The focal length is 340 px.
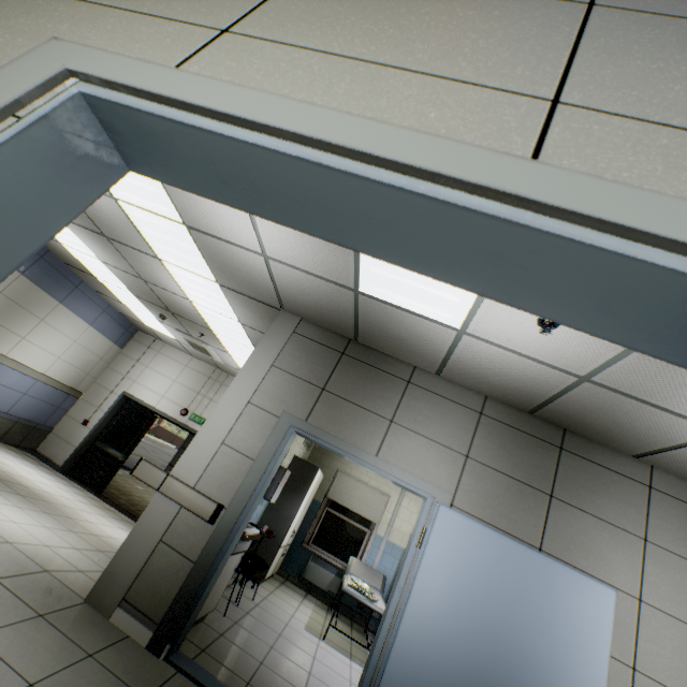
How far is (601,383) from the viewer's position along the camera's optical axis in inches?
106

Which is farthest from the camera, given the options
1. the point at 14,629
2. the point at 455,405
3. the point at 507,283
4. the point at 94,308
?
the point at 94,308

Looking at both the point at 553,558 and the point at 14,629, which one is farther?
the point at 553,558

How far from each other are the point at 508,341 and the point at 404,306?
2.94 feet

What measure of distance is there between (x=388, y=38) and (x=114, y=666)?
151 inches

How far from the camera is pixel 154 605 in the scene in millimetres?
2939

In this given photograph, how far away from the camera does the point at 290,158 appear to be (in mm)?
653

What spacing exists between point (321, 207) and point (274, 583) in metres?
7.53

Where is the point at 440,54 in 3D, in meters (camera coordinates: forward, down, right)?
(0.79, -0.67, 0.22)

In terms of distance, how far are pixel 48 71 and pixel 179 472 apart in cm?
339

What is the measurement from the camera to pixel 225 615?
410cm

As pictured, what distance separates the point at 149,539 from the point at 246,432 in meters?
1.24

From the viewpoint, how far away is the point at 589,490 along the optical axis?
3.26m

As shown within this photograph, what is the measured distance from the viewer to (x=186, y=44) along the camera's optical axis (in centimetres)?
85

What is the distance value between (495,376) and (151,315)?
24.1 feet

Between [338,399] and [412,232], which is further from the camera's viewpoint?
[338,399]

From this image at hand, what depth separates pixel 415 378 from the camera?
3832 millimetres

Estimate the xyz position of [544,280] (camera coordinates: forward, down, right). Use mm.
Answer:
(618, -113, 362)

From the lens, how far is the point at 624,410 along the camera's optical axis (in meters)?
2.83

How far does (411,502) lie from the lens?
7781mm

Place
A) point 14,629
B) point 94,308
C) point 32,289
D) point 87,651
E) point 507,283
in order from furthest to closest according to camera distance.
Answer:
1. point 94,308
2. point 32,289
3. point 87,651
4. point 14,629
5. point 507,283

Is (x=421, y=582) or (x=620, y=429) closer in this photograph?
(x=421, y=582)

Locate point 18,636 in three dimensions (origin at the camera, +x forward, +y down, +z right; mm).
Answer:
(2246, 1913, -2123)
